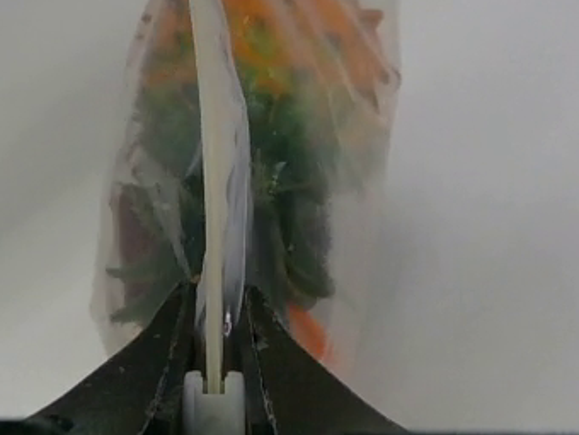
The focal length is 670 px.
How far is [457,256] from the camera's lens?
41.7cm

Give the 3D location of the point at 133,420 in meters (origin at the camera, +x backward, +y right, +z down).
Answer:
(-0.077, -0.018, 0.024)

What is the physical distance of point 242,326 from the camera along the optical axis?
121 millimetres

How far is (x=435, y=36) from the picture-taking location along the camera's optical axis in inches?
21.33

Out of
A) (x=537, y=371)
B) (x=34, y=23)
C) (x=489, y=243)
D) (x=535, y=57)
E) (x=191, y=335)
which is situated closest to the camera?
(x=191, y=335)

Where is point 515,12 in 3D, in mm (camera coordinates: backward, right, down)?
(-555, 183, -167)

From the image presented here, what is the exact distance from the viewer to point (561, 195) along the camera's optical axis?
44.2 centimetres

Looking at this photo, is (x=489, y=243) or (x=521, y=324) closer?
(x=521, y=324)

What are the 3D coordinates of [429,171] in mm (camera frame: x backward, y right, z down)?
(-458, 94, -31)

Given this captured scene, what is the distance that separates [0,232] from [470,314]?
30.6 centimetres

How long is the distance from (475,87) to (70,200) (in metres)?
0.306

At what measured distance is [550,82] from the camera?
506 mm

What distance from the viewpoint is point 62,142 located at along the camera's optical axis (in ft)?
1.596

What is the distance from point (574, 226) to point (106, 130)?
32.8 centimetres

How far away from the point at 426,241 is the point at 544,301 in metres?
0.075

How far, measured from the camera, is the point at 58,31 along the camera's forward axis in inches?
22.33

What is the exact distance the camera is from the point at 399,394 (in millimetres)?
366

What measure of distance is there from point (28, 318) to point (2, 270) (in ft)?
0.142

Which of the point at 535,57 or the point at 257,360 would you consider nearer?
the point at 257,360

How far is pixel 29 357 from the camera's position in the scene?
0.383 meters

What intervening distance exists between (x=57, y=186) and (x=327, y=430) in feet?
1.391

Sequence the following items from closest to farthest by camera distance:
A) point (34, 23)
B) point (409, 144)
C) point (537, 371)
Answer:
point (537, 371), point (409, 144), point (34, 23)
